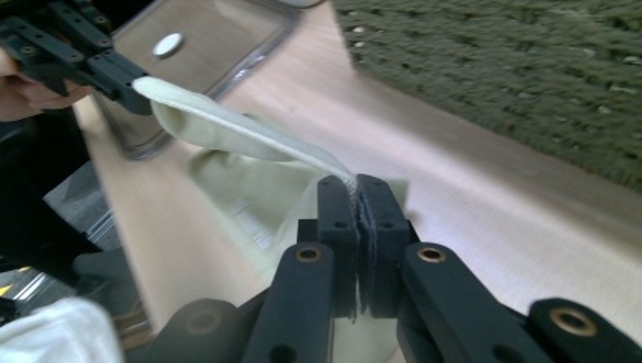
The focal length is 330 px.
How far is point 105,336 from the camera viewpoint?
0.813 ft

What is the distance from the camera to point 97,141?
0.320 metres

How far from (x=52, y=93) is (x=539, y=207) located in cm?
32.3

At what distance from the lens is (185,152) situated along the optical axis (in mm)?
260

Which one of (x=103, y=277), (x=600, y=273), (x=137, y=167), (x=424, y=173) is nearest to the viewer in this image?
(x=600, y=273)

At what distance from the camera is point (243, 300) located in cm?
17.3

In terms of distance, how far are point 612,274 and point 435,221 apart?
6.6 centimetres

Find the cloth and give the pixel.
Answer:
[229, 127]

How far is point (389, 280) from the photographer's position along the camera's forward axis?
0.076 metres

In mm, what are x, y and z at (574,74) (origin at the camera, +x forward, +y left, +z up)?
(117, -91, 38)

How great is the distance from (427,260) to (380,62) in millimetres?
162

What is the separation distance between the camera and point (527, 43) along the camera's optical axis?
0.123 metres

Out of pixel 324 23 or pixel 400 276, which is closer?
pixel 400 276

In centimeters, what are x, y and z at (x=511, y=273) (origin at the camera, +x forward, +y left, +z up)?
(13.4, -7.8, -3.8)

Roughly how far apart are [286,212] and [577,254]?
0.448 ft

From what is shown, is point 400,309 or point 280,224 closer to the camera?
point 400,309

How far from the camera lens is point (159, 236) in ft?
0.722

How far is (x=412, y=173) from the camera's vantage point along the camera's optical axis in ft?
0.574
